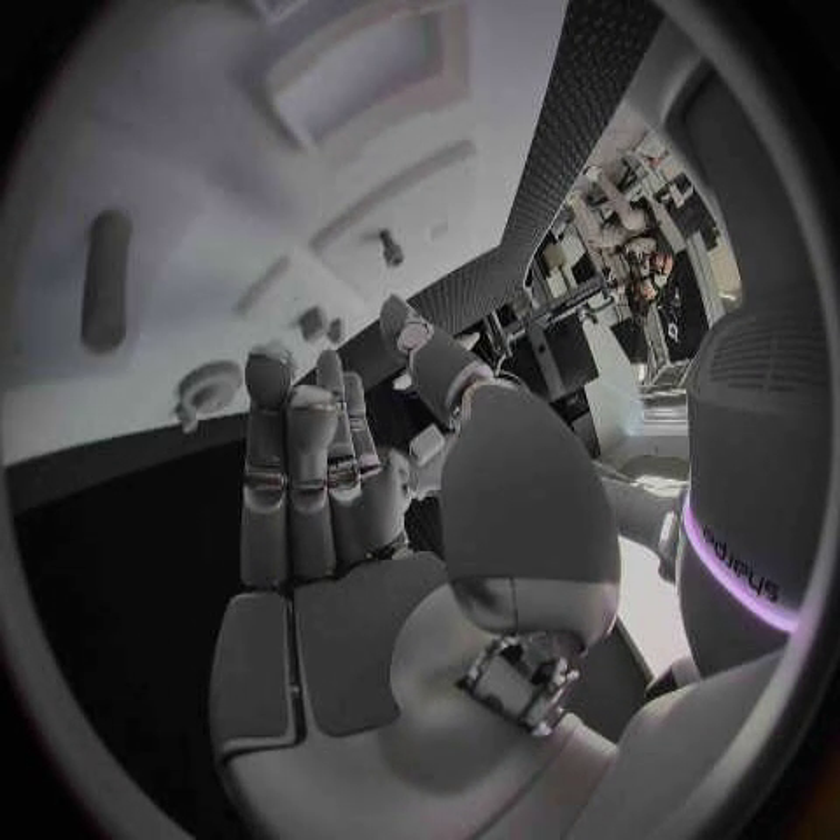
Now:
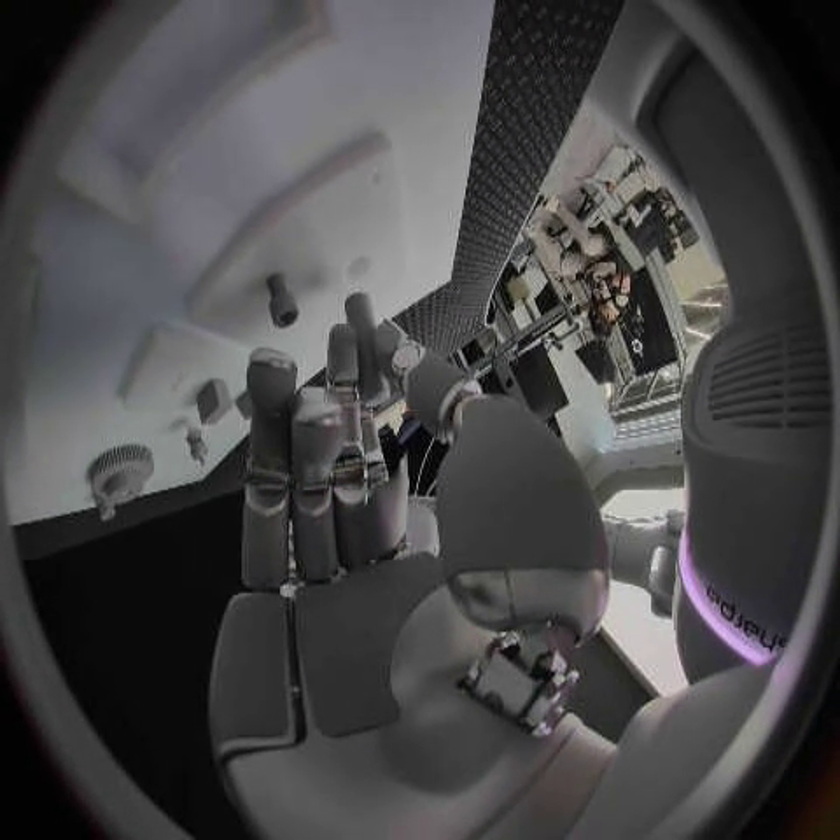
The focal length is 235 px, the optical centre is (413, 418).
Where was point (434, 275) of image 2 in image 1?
[487, 241]
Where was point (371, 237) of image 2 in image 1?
[451, 210]
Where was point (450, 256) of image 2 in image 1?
[502, 226]
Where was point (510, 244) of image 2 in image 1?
[550, 217]
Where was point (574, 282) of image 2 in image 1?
[613, 255]
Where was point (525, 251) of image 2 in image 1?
[565, 218]
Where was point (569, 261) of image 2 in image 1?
[609, 233]
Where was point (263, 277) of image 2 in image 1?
[375, 232]
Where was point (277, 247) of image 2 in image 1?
[392, 211]
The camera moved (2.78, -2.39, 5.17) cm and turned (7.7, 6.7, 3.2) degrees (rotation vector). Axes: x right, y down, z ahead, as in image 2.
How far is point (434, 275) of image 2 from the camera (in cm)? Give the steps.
In image 1: (487, 241)
Lens distortion: too large to triangulate
Depth by eye ≈ 20.5 cm
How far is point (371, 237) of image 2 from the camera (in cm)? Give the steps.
In image 1: (451, 210)
Lens distortion: too large to triangulate
Depth by eye ≈ 11.9 cm
